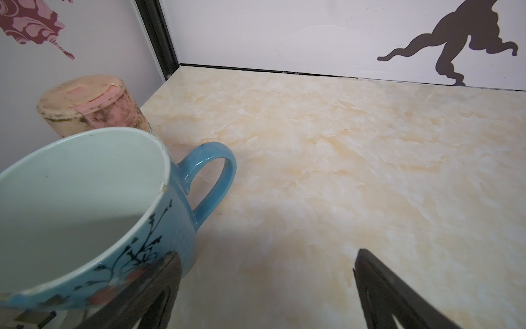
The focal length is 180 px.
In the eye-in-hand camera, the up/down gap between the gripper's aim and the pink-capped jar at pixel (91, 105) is 6.4 centimeters up.
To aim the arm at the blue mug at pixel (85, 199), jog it 11.2 centimeters left and 1.5 centimeters up.
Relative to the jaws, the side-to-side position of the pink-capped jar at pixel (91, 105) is 10.4 centimeters left.
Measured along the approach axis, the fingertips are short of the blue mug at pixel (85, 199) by 2.9 centimeters.
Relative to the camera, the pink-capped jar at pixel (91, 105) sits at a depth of 11.0 centimeters.
